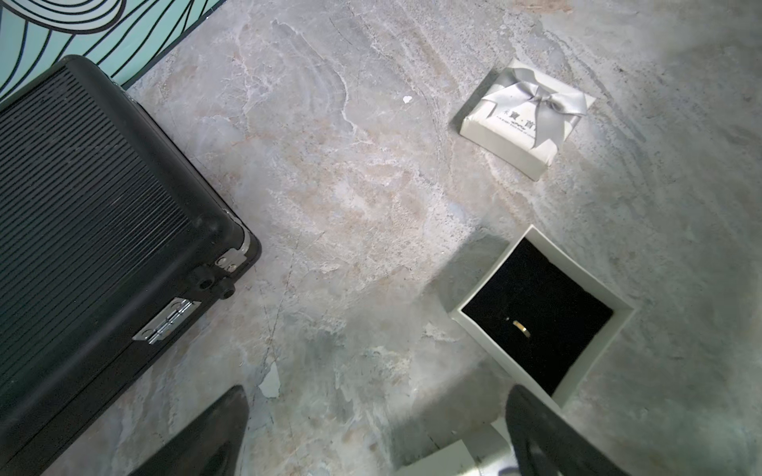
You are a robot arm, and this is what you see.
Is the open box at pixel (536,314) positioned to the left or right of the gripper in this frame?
For the open box at pixel (536,314), it's right.

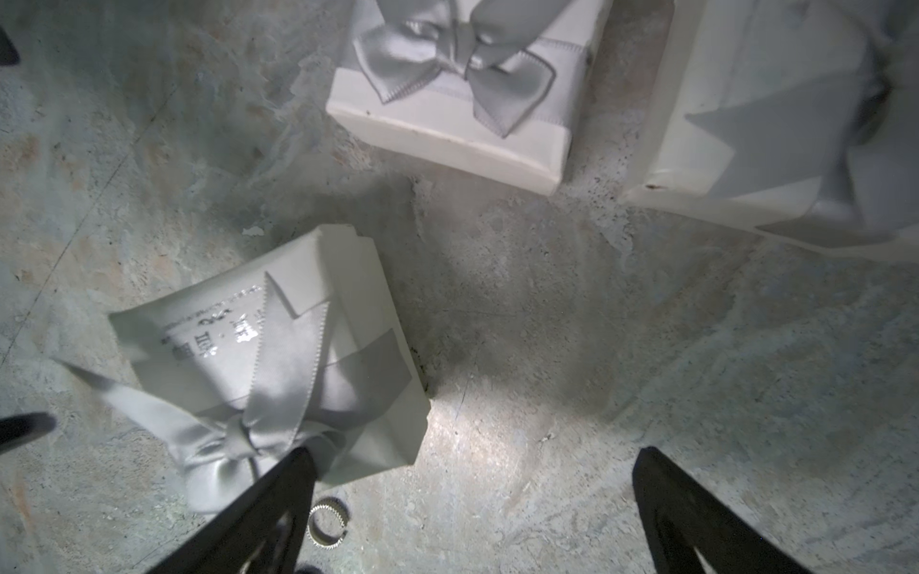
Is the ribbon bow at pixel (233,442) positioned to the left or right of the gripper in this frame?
For the ribbon bow at pixel (233,442), it's left.

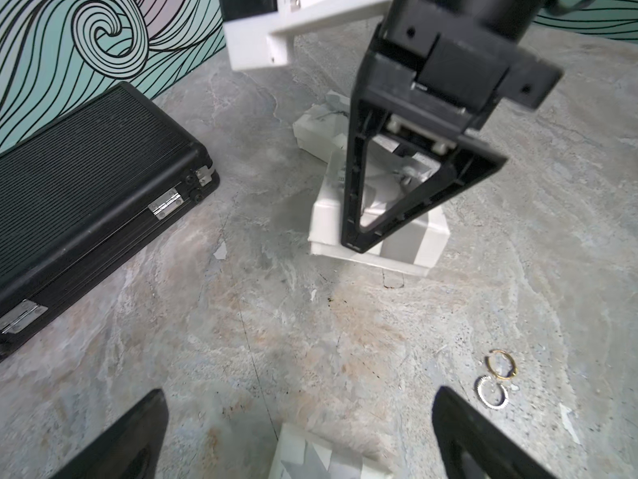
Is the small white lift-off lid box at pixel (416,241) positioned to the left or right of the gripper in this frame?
For the small white lift-off lid box at pixel (416,241), it's right.

